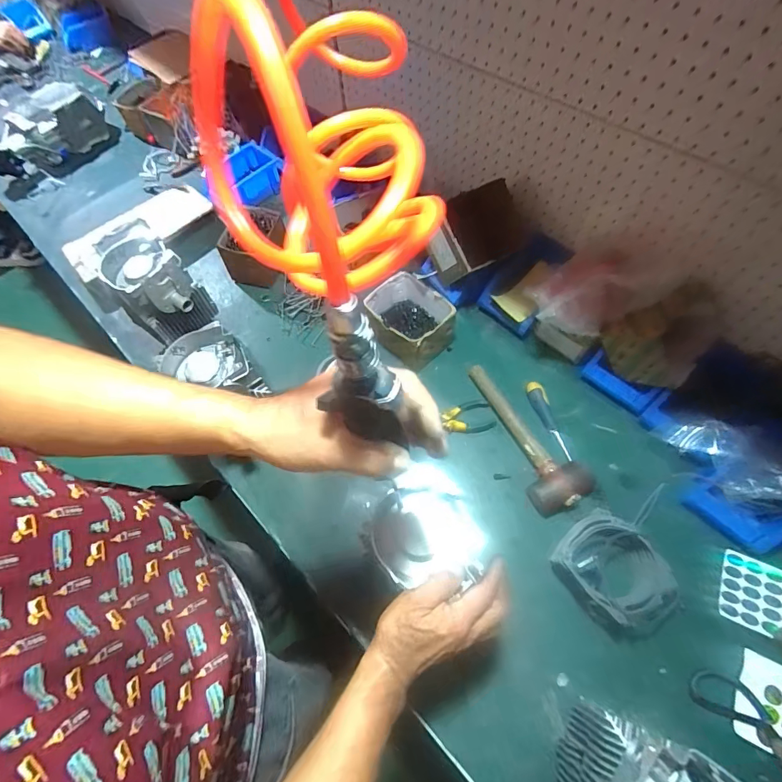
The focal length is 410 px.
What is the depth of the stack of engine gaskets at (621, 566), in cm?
58.5
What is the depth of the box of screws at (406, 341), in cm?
81.3
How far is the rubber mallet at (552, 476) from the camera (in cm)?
71.6
